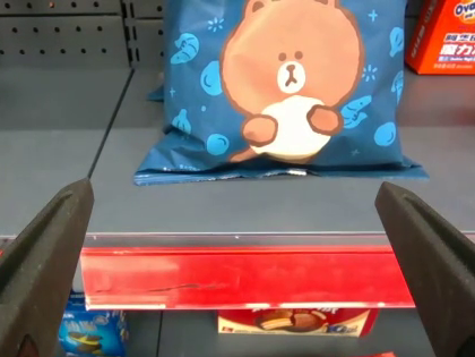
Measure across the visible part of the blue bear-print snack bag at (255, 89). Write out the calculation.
Actual size ≈ 16.7 cm
Endpoints: (164, 92), (402, 85)
Size in pixels = sqrt((402 - 164)^2 + (92 - 85)^2) = 238 px
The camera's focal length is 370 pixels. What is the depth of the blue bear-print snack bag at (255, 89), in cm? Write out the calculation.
Distance from the camera = focal length * actual size / size in pixels = 370 * 16.7 / 238 = 26.0 cm
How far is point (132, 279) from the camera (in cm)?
23.7
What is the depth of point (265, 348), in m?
0.59
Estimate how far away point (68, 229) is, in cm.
10.0
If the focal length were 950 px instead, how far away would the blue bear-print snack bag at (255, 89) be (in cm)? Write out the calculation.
Distance from the camera = focal length * actual size / size in pixels = 950 * 16.7 / 238 = 66.7 cm
